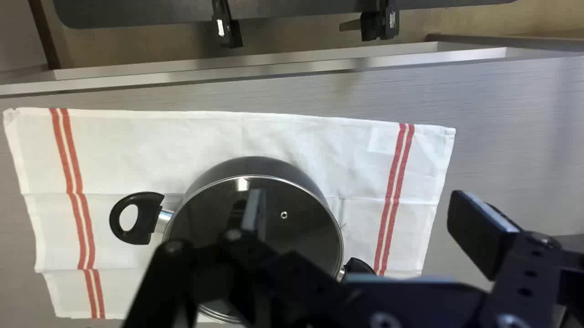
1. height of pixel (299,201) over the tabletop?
It's 12.6cm up.
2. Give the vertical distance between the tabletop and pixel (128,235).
It's 11.1cm up.
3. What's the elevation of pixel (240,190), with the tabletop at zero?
It's 11.8cm up.
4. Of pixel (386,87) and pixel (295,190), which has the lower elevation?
It's pixel (386,87).
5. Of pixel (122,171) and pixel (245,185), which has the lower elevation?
Pixel (122,171) is lower.
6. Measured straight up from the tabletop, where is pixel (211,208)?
It's 11.8cm up.
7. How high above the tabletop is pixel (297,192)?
It's 12.5cm up.
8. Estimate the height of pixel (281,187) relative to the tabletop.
Its height is 12.4cm.
